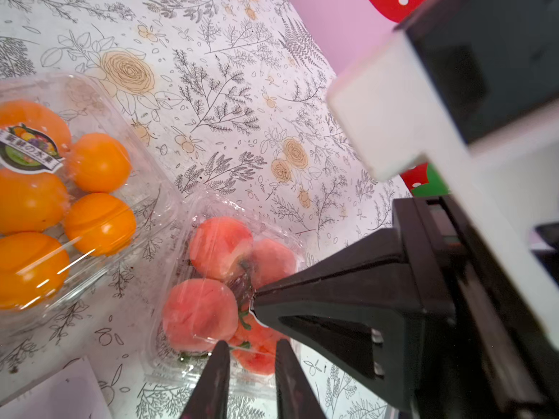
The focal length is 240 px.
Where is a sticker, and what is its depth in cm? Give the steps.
Pixel: (25, 150)
Edge pixels: (17, 125), (36, 173)
Span in the image = sqrt((36 - 17)**2 + (173 - 125)**2) = 52 px
Actual span ~ 2.4 cm
Depth = focal length * actual span / span in the image = 240 * 2.4 / 52 = 11.1 cm
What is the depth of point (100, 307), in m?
0.13
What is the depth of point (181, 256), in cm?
16.7
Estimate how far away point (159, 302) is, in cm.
15.0
